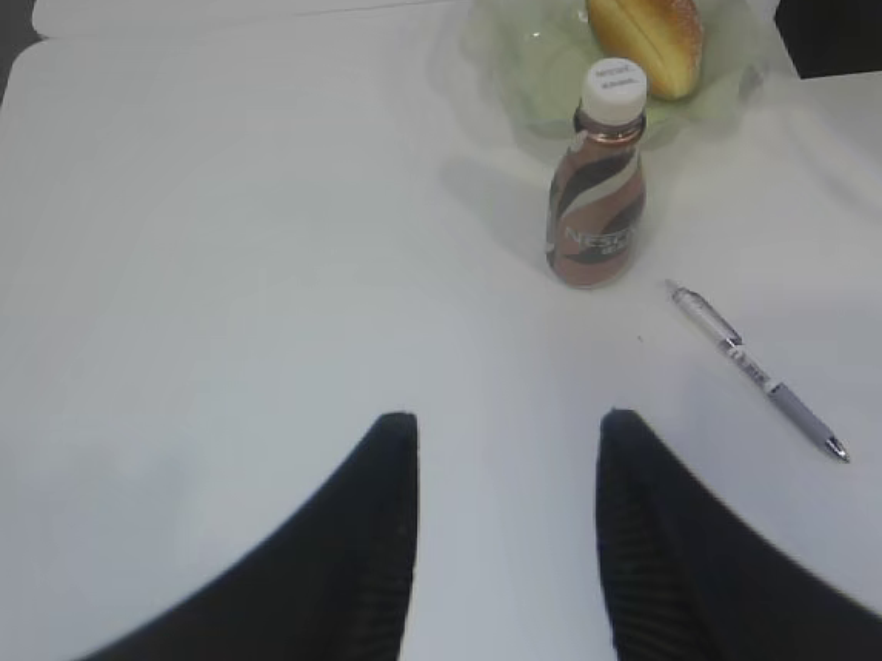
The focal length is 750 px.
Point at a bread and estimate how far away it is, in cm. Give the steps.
Pixel: (644, 20)
Opposite edges: (611, 55), (696, 12)
Size in the image = √((696 − 611)² + (55 − 12)²) = 95 px
Actual size ≈ 6.7 cm
Depth = focal length × actual size / size in the image = 750 × 6.7 / 95 = 52.9 cm
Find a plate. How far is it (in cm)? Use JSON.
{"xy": [528, 37], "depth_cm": 60.2}
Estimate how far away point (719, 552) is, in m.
0.079
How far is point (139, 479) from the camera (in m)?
0.438
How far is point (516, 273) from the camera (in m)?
0.502
